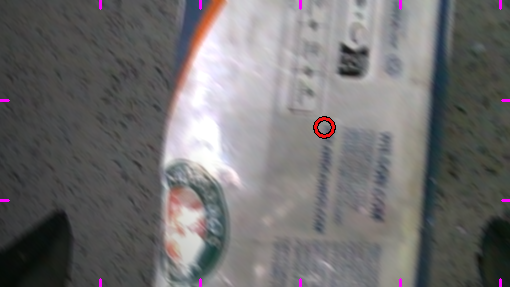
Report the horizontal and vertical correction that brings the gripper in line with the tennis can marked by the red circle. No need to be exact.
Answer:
right: 1 cm; up: 2 cm
